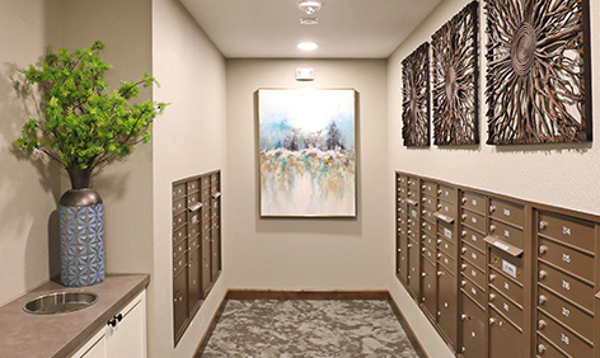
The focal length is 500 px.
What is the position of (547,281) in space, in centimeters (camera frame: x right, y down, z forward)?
(84, 35, 173)

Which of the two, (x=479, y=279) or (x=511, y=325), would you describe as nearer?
(x=511, y=325)

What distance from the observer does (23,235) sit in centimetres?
208

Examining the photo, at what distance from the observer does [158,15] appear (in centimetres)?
248

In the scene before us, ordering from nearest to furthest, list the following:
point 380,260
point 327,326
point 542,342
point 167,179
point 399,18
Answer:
point 542,342, point 167,179, point 399,18, point 327,326, point 380,260

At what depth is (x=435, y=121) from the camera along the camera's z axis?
3.12 meters

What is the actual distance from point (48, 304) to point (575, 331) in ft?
6.46

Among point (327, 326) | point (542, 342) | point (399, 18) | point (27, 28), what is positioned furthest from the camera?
point (327, 326)

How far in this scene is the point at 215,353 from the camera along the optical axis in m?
3.62

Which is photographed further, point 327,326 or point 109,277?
point 327,326

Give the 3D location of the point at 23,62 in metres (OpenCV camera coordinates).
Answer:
(-1.17, -0.49, 2.09)

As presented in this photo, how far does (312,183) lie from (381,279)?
1183 millimetres

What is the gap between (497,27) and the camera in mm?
2062

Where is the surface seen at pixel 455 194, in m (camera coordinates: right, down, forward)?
(0.84, 0.09, 2.75)

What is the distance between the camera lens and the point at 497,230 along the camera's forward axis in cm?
219

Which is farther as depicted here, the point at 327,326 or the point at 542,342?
the point at 327,326

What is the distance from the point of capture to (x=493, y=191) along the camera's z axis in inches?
87.1

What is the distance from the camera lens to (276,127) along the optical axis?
4.86m

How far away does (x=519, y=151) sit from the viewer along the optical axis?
76.6 inches

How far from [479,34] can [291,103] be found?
2.64 metres

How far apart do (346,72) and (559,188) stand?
11.2 feet

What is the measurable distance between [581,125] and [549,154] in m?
0.25

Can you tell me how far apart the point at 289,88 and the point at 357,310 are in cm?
220
